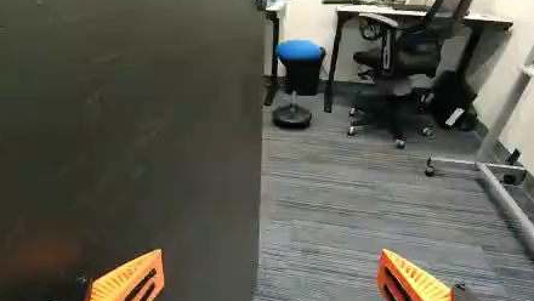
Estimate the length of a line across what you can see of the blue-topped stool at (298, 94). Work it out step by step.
Actual size ≈ 62.3 cm
Opposite edges: (297, 128), (300, 41)
Apparent size = sqrt((300 - 297)^2 + (128 - 41)^2) = 87 px
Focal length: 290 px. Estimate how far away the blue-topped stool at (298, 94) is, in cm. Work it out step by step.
Depth = focal length * actual size / apparent size = 290 * 62.3 / 87 = 207.7 cm
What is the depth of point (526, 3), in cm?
192.7
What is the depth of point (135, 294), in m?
0.161
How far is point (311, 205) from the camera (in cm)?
160.2
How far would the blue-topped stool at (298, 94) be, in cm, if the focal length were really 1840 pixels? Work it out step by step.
Depth = focal length * actual size / apparent size = 1840 * 62.3 / 87 = 1317.6 cm
